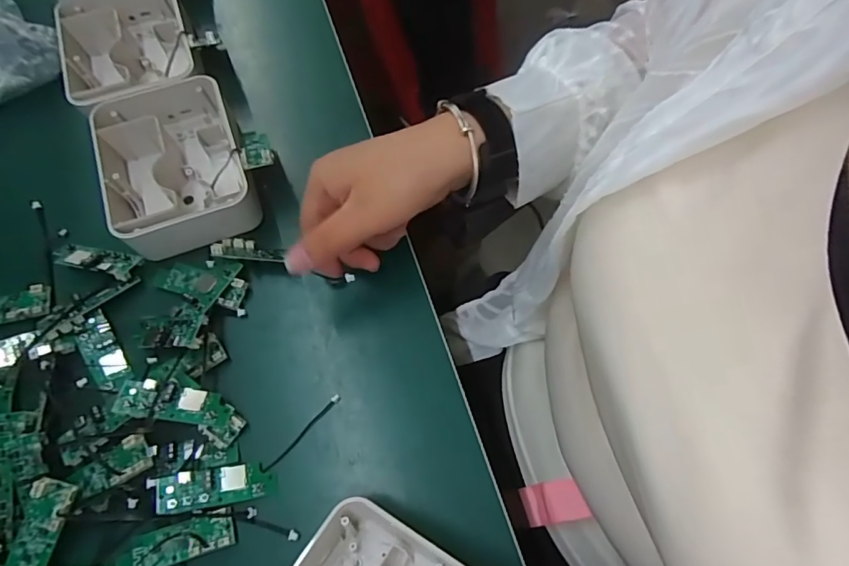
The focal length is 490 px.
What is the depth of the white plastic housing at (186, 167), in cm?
37.3
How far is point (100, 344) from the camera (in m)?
0.34
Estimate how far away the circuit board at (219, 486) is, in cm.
31.2
